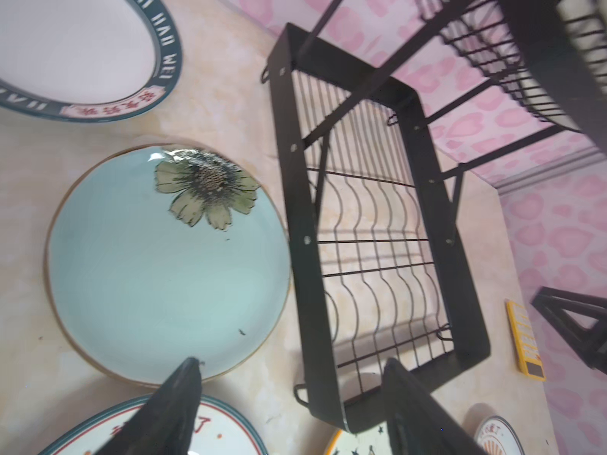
Operator: Now determine: the pale teal flower plate at (x=167, y=268) or the yellow calculator at (x=526, y=339), which is farther from the camera?
Robot: the yellow calculator
Operator: distance from camera to the point at (x=30, y=247) (cm)?
Robot: 17.8 cm
Operator: Tell me how far into the scene the point at (x=393, y=146) sits, measured from the camera. Answer in cm.
Robot: 47.7 cm
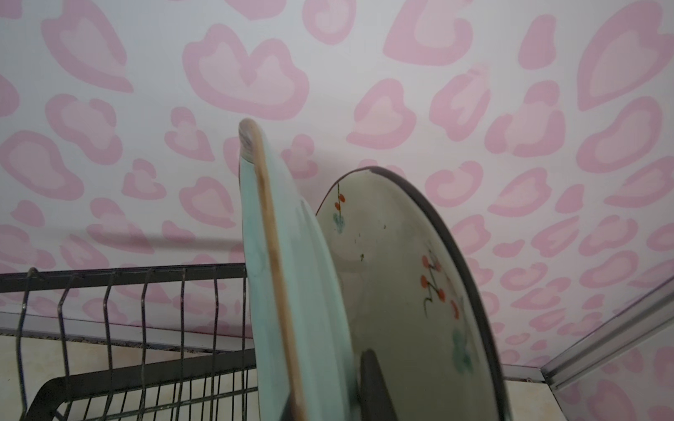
Operator: Now determine: the point at (x=435, y=165) or the point at (x=642, y=349), which is farther from the camera?
Robot: the point at (x=642, y=349)
Operator: distance from camera to the point at (x=638, y=147) (cm)?
Robot: 27.8 cm
Operator: Tell me how far into the scene the point at (x=215, y=50) sits, measured from the camera. Answer in cm.
Robot: 22.3 cm
